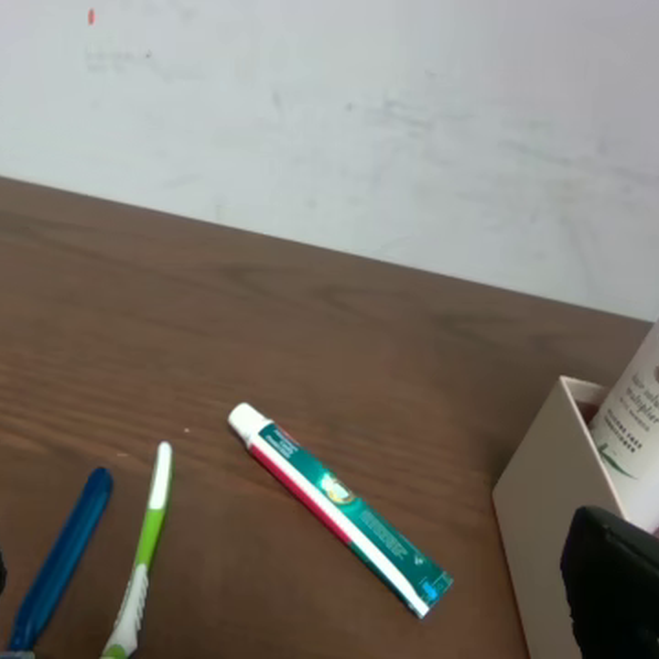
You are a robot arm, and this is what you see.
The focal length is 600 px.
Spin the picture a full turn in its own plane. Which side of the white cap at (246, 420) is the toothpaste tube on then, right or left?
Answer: Right.
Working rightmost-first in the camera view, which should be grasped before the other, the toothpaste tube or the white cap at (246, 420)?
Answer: The toothpaste tube.
